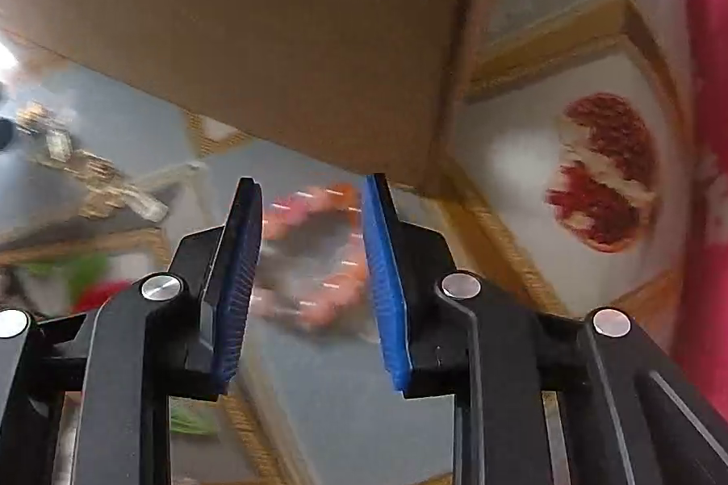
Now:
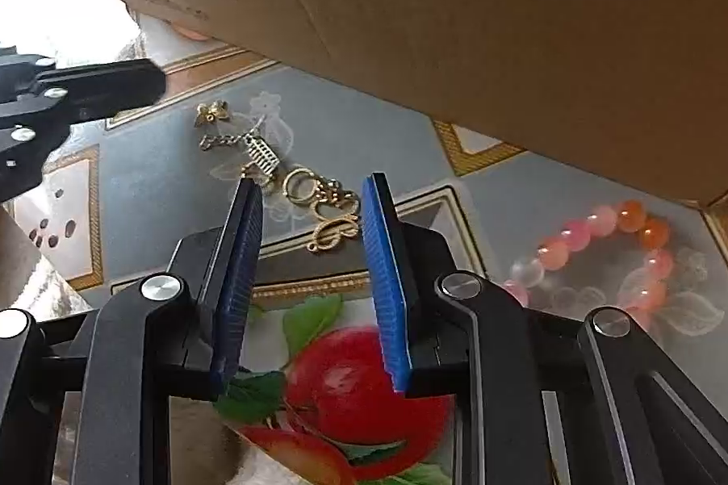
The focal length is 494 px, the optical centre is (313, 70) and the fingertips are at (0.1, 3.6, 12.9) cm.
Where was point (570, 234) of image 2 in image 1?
[283, 208]
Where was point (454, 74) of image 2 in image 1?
[191, 74]
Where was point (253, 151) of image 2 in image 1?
[53, 138]
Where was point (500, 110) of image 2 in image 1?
[230, 103]
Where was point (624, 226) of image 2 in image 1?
[336, 204]
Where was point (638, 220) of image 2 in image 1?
[348, 200]
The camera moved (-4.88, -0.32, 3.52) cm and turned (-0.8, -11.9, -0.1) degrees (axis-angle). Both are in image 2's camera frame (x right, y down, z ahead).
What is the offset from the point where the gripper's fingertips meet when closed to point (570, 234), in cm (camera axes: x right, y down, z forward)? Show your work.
Same point in image 1: (283, 208)
Lens distortion: too large to triangulate
Estimated depth ≈ 11.7 cm
Right of the camera ≈ 7.0 cm
Down from the camera ≈ 4.5 cm
Offset = (right, down, depth) - fingertips = (7.0, 4.5, 11.7) - (0.1, 3.6, 12.9) = (6.9, 0.9, -1.2) cm
Between the fingers? no
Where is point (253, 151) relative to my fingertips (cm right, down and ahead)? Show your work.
Same point in image 1: (53, 138)
Lens distortion: too large to triangulate
Estimated depth ≈ 17.6 cm
Right of the camera = (x - centre x) * depth / focal length = (253 - 313) * 17.6 / 494 = -2.1 cm
Down from the camera = (y - centre y) * depth / focal length = (151 - 70) * 17.6 / 494 = 2.9 cm
Offset = (right, down, depth) - fingertips = (-2.1, 2.9, 17.6) - (0.1, 3.6, 12.9) = (-2.2, -0.7, 4.7) cm
Between the fingers? no
